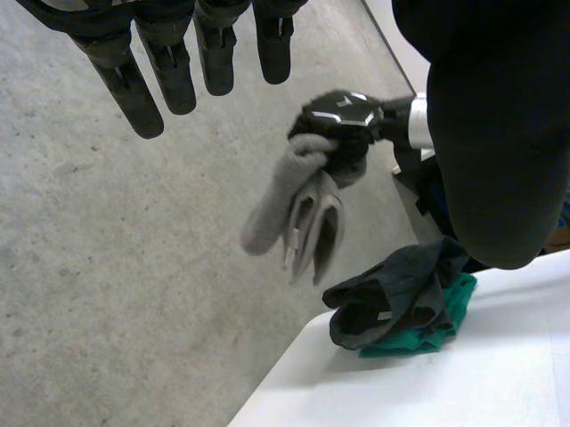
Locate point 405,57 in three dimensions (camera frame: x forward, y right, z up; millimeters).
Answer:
(2273, 783, 1044)

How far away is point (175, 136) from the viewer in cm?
83.9

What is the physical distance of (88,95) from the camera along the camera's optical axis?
28.20 inches

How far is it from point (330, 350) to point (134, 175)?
54.0cm

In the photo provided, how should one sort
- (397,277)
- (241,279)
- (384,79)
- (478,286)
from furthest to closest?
1. (384,79)
2. (241,279)
3. (478,286)
4. (397,277)

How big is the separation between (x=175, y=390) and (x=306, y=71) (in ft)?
4.178

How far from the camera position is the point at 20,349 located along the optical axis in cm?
49.7

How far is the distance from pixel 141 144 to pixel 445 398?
0.724 meters

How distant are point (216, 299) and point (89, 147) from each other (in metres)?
0.400

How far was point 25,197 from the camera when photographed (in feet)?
1.872

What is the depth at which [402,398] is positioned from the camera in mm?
469

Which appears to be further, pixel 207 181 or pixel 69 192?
pixel 207 181

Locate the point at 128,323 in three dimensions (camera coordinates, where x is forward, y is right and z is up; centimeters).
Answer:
(61.2, -27.7, -18.9)

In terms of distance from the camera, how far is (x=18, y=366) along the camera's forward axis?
48.9cm

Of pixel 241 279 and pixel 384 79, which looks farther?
pixel 384 79

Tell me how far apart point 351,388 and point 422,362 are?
0.120 meters

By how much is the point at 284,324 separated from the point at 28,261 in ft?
1.808

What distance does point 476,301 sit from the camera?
581 millimetres

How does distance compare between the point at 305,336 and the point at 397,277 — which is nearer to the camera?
the point at 397,277

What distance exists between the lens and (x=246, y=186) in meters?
0.948

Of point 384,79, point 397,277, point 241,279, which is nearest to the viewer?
point 397,277

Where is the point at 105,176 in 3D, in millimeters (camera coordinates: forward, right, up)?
(680, -352, 78)

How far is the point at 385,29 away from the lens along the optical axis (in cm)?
229.5
